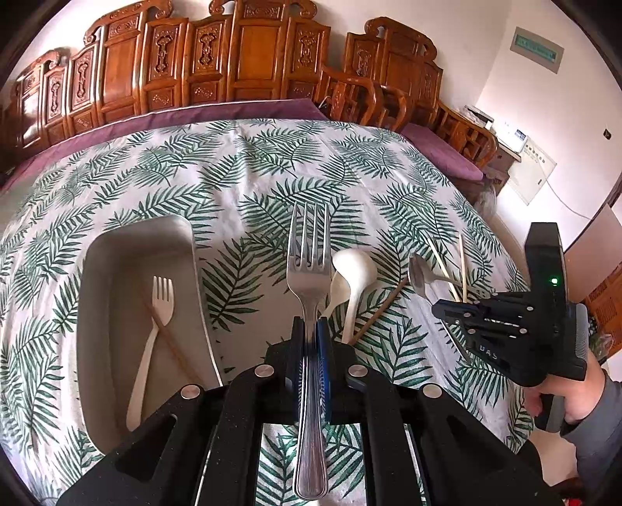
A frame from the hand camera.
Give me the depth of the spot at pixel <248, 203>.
0.307 meters

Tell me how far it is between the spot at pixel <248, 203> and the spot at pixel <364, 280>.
0.181 meters

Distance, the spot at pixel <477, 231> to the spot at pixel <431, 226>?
0.143 meters

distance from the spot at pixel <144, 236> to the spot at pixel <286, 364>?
0.206 meters

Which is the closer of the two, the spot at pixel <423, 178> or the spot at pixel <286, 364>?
the spot at pixel <286, 364>

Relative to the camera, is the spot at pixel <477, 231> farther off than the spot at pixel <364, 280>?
yes

